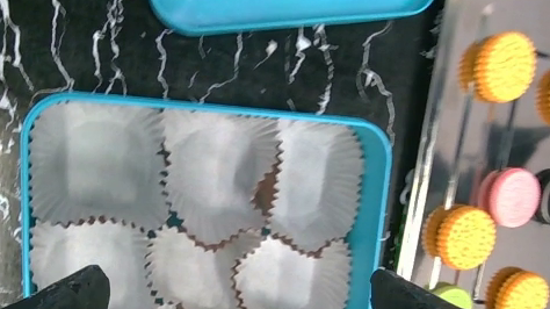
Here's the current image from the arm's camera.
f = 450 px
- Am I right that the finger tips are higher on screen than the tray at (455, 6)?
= no
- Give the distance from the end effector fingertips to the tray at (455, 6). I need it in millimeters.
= 256
